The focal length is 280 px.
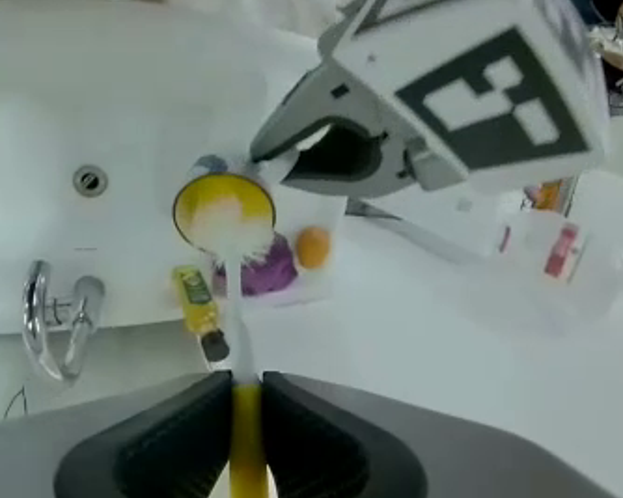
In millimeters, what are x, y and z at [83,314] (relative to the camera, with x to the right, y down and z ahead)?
(-318, 99, 314)

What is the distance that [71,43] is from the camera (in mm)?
252

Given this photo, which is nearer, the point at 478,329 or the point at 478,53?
the point at 478,53

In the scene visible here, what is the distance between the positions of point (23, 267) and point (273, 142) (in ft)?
1.53

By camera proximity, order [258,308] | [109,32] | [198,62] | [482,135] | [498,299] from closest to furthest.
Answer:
[482,135] < [109,32] < [198,62] < [258,308] < [498,299]

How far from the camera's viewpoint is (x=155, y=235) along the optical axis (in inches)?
17.94

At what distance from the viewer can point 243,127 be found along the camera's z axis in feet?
1.54

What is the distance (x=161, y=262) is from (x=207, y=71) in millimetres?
338

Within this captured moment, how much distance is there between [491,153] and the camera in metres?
0.10

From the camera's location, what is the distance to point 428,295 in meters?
0.84

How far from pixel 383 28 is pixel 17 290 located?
1.910ft

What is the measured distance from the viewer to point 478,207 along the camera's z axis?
106.1 cm

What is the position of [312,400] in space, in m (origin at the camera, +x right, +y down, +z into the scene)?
(0.002, 0.048, 0.086)

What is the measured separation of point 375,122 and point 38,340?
1.001 ft

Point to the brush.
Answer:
(235, 332)

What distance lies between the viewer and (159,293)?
1.522 feet

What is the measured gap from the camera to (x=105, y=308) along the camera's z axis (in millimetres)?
403

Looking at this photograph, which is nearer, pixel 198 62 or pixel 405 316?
pixel 198 62
